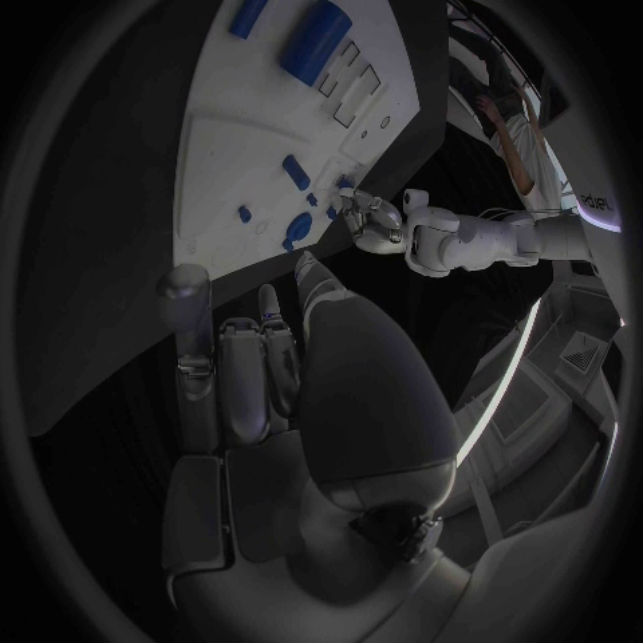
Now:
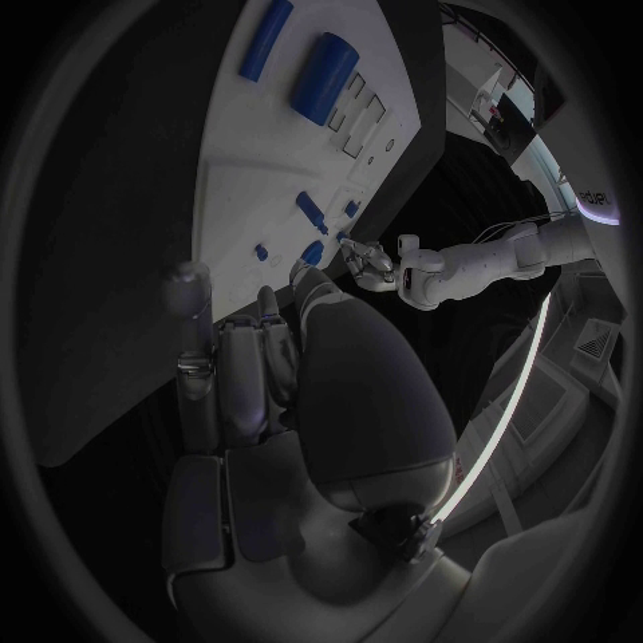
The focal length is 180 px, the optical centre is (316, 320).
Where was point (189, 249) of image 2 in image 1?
[171, 206]
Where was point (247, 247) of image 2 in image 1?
[229, 208]
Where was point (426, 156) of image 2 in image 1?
[424, 142]
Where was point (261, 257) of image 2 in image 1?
[244, 219]
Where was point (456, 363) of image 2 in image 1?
[441, 354]
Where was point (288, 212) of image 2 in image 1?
[274, 175]
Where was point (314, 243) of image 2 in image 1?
[302, 214]
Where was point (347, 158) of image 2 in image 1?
[339, 127]
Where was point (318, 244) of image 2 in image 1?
[306, 216]
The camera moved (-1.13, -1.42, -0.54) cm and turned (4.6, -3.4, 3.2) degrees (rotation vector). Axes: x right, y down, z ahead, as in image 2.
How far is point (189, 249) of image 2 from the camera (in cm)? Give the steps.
Same point in image 1: (171, 206)
Lens distortion: too large to triangulate
Depth by eye ~ 15.6 cm
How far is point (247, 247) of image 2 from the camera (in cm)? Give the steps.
Same point in image 1: (229, 208)
Lens distortion: too large to triangulate
Depth by eye ~ 19.4 cm
